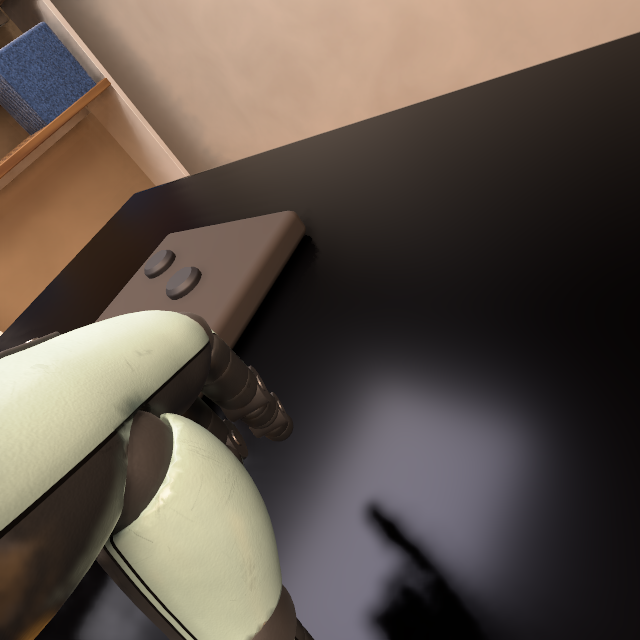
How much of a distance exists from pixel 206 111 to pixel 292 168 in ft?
6.883

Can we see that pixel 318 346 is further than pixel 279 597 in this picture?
Yes

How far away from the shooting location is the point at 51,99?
1928 millimetres

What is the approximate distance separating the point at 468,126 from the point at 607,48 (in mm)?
116

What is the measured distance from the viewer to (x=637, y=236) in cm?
24.7

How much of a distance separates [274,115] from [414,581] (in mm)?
2304

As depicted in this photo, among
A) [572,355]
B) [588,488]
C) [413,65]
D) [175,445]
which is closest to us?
[175,445]

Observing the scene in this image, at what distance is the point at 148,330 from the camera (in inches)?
4.21

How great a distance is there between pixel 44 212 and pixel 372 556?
8.142 ft

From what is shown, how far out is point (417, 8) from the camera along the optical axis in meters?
1.605

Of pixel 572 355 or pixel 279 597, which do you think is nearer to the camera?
pixel 279 597

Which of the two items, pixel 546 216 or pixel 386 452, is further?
pixel 546 216

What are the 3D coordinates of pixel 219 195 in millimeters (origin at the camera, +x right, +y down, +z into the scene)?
(-131, -162, 621)

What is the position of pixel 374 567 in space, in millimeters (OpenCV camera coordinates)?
(23, 106, 204)

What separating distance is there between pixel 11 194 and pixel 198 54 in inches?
41.02

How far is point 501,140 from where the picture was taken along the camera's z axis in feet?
1.213

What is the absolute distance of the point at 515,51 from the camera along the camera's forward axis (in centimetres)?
158.1

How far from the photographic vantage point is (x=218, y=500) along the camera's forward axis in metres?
0.086

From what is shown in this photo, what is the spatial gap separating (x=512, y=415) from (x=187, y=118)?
8.637ft

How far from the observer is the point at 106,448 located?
0.240 feet

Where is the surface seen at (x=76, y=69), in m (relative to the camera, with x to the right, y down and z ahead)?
(-1.022, -1.052, 2.001)

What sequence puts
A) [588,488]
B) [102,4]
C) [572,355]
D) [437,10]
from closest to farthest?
[588,488] → [572,355] → [437,10] → [102,4]

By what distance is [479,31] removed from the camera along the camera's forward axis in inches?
62.20
